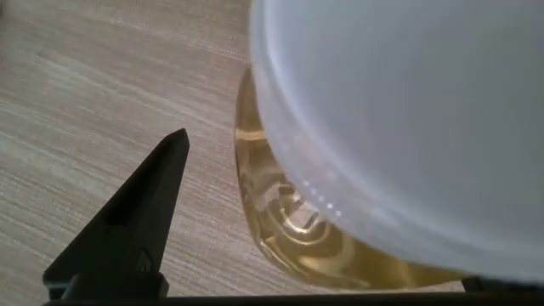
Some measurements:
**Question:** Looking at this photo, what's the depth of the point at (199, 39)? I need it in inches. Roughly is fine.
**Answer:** 9 in

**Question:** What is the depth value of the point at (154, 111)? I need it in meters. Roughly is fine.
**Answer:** 0.21 m

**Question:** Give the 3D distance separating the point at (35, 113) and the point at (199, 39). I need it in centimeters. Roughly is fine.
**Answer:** 15 cm

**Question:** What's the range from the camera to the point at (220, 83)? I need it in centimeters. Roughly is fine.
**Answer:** 21 cm

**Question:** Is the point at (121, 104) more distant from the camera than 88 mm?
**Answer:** Yes

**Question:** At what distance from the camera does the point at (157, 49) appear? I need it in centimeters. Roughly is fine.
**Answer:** 23 cm

